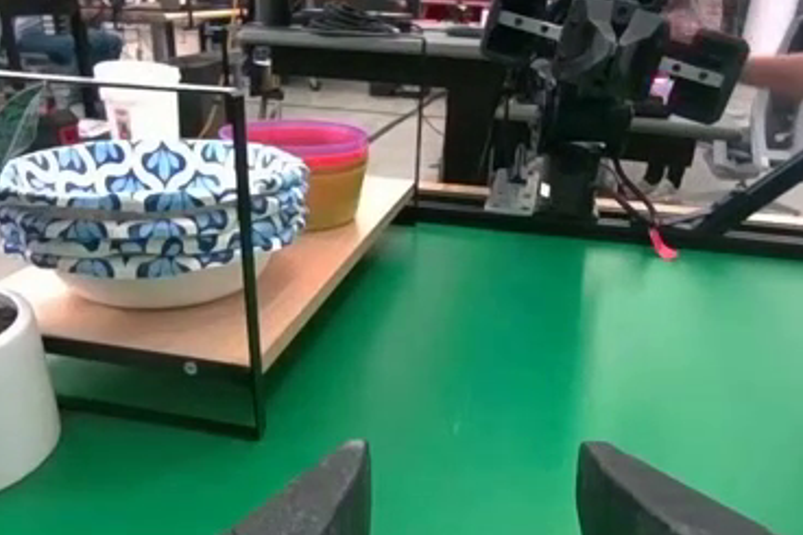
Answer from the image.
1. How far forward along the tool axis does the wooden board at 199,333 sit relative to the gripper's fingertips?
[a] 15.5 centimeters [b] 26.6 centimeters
[b]
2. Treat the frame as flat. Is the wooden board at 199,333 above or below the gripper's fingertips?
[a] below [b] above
[b]
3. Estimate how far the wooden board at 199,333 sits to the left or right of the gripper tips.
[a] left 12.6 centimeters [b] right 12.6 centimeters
[a]
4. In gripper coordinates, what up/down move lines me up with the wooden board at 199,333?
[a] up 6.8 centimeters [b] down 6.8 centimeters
[b]
